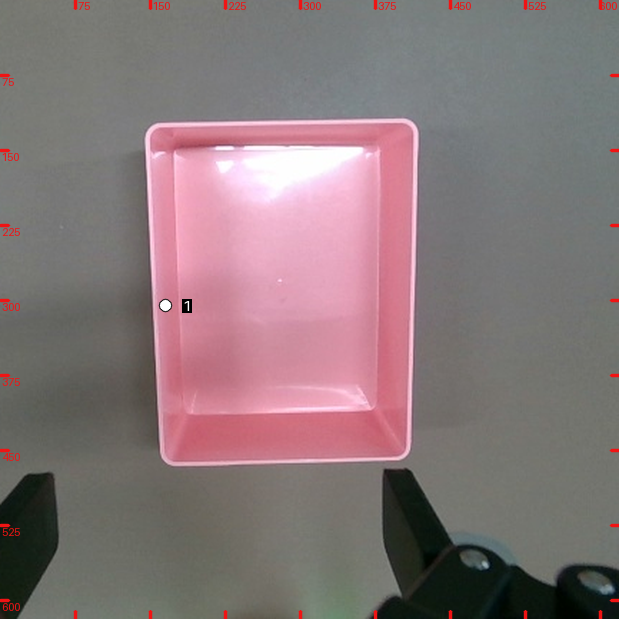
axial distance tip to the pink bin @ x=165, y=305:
38.5 cm
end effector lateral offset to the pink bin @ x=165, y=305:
Left by 7.6 cm
